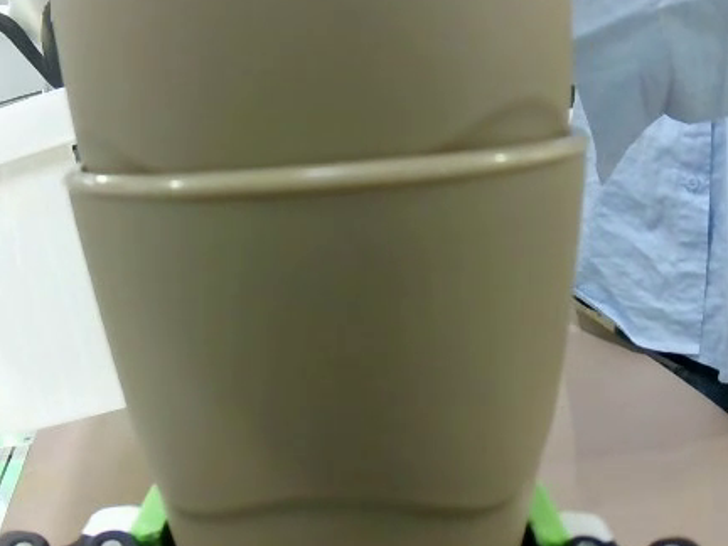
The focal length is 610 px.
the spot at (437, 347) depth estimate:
6.5 centimeters
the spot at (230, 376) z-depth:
6.5 centimeters
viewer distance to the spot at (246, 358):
6.4 centimeters
